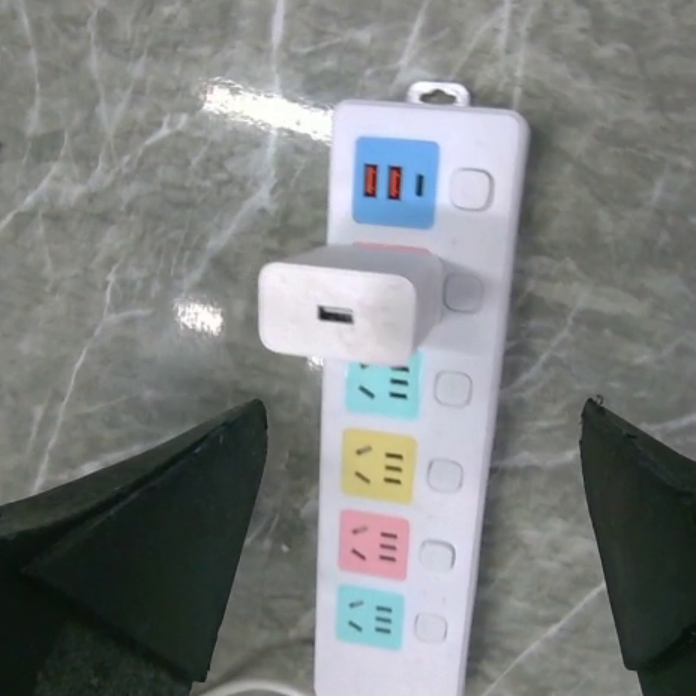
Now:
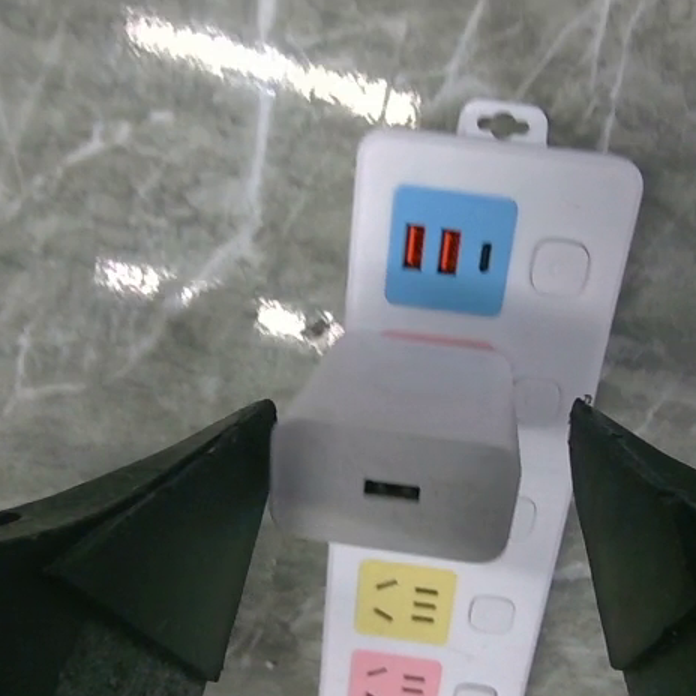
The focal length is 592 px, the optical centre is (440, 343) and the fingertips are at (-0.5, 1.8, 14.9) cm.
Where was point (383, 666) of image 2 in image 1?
[364, 524]
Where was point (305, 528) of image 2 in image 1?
[283, 346]
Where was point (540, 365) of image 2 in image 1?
[464, 263]
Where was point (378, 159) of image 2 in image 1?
[345, 119]
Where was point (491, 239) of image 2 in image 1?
[423, 171]
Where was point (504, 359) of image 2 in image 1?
[437, 258]
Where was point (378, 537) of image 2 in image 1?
[330, 351]
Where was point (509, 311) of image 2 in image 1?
[439, 224]
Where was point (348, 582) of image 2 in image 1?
[335, 450]
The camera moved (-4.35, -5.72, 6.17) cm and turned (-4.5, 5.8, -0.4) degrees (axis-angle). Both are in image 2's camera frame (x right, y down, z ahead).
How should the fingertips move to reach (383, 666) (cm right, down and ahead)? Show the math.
Same point in image 1: (364, 524)
Lens distortion: small
With the camera's turn undone = (364, 524) rotated by (4.5, -5.8, 0.4) degrees = (303, 476)
Shift in y = 476 - 666 = -190 px
Pixels from centre = 476 - 343 = 133 px
Depth = (focal length × move down - pixels from centre × move ahead) / shift = (592 × (-5.72) - 133 × 6.17) / (-190) = (-3386.24 - 820.61) / (-190) = -4206.85 / (-190) = 22.1 cm
Right of the camera = (x - centre x) × depth / focal length = (383 - 440) × 22.1 / 592 = -2.1 cm
Down from the camera = (y - centre y) × depth / focal length = (666 - 343) × 22.1 / 592 = 12.1 cm
Offset = (right, down, depth) - fingertips = (-2.1, 12.1, 22.1) - (-0.5, 1.8, 14.9) = (-1.6, 10.3, 7.2) cm
Would closing now pinch that exact spot? no
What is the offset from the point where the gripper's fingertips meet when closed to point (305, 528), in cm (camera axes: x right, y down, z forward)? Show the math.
Same point in image 1: (283, 346)
Lens distortion: small
With the camera's turn undone = (283, 346) rotated by (4.5, -5.8, 0.4) degrees = (216, 297)
Shift in y = 297 - 528 = -231 px
Pixels from centre = 297 - 343 = -46 px
Depth = (focal length × move down - pixels from centre × move ahead) / shift = (592 × (-5.72) - (-46) × 6.17) / (-231) = (-3386.24 - (-283.82)) / (-231) = -3102.42 / (-231) = 13.4 cm
Right of the camera = (x - centre x) × depth / focal length = (305 - 440) × 13.4 / 592 = -3.1 cm
Down from the camera = (y - centre y) × depth / focal length = (528 - 343) × 13.4 / 592 = 4.2 cm
Offset = (right, down, depth) - fingertips = (-3.1, 4.2, 13.4) - (-0.5, 1.8, 14.9) = (-2.6, 2.4, -1.5) cm
Would closing now pinch that exact spot? maybe
